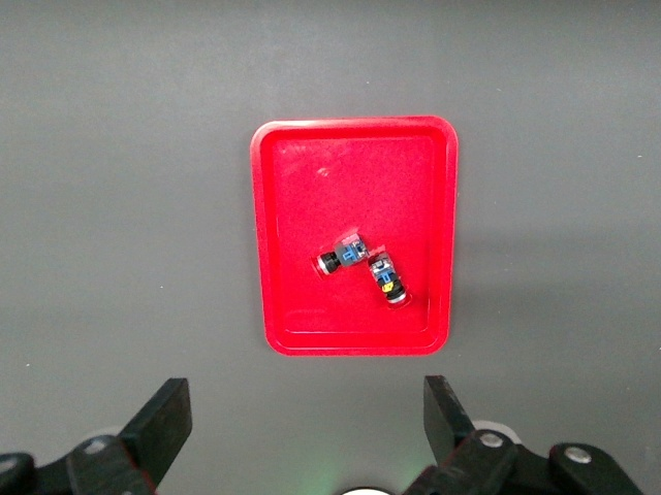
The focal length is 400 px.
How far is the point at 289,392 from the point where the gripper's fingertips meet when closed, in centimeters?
50.0

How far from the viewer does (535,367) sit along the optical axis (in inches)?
23.83

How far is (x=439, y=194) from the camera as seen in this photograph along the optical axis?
53.0 centimetres

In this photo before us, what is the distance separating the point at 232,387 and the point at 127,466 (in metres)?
0.579

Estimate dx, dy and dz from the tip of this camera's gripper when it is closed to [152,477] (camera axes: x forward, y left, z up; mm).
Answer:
(-42, 45, -7)

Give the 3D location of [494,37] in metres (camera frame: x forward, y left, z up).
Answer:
(0.492, -0.199, 0.266)

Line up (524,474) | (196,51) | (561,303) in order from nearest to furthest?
(524,474), (196,51), (561,303)

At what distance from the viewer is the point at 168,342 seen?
2.036 feet

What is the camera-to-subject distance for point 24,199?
0.570 meters

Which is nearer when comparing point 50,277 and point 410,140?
point 410,140

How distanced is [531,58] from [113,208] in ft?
1.954

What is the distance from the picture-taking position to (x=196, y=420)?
0.655 m

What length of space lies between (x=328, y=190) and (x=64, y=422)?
591 mm

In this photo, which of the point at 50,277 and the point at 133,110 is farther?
the point at 50,277

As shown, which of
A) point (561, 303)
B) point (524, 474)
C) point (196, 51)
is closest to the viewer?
point (524, 474)

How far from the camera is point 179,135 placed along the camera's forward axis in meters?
0.539

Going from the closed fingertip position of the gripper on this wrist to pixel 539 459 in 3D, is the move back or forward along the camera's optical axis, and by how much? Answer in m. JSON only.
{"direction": "back", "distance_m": 0.060}

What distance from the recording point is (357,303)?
0.590 metres

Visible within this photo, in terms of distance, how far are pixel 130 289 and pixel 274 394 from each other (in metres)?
0.274

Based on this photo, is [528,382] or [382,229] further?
[528,382]

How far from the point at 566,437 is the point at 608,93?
1.692ft

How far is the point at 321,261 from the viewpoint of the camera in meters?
0.548

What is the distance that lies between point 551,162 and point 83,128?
2.076 ft

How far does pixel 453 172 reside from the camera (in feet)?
1.679

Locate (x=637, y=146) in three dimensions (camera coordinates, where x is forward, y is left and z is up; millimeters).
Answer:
(518, -397, 137)

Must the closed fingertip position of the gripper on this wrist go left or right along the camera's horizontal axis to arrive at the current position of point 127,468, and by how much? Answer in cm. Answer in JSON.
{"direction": "left", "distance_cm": 3.7}

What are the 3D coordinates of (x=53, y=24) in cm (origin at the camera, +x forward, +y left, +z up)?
(51.0, 35.9, 29.2)
